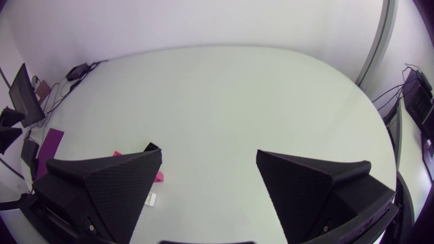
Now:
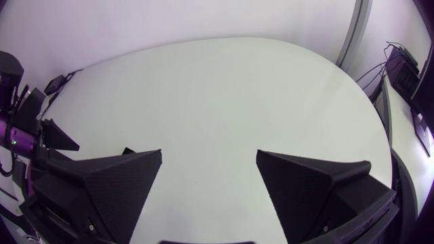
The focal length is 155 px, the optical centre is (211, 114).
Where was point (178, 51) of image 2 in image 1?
[205, 54]
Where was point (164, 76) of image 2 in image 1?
[191, 78]
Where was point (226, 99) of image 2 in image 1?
[249, 108]
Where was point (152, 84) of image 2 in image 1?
[178, 84]
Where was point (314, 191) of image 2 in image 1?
on the gripper
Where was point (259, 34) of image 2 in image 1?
[285, 46]
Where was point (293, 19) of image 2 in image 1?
[319, 35]
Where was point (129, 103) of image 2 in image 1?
[154, 100]
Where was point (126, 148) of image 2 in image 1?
[150, 144]
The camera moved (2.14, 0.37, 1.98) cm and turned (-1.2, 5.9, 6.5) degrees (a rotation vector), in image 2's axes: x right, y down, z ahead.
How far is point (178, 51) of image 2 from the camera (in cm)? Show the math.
Match in image 1: (205, 54)
Lens distortion: too large to triangulate
Estimated depth: about 61.9 cm
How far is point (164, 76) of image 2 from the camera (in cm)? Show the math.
Match in image 1: (191, 78)
Lens distortion: small
Without the rotation = (191, 78) rotated by (1.2, -5.9, -6.5) degrees = (170, 77)
Shift in x = 170 - 164 = 6 px, too small to triangulate
Estimated depth: about 52.0 cm
